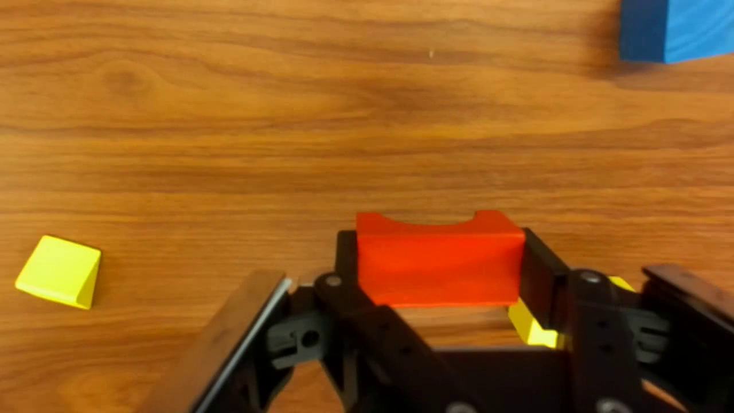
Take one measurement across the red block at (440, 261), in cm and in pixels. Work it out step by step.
True size ≈ 3.0 cm
Opposite edges: (440, 225), (442, 306)
Size in pixels = √((442 - 440)² + (306 - 225)²) = 81 px
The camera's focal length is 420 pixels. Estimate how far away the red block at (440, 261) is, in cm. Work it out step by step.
Distance from the camera = focal length × true size / size in pixels = 420 × 3.0 / 81 = 15.6 cm
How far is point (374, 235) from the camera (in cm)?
15.0
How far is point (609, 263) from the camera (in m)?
0.246
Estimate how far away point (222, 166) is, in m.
0.218
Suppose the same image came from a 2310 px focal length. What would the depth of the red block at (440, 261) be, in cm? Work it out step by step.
Distance from the camera = focal length × true size / size in pixels = 2310 × 3.0 / 81 = 85.6 cm
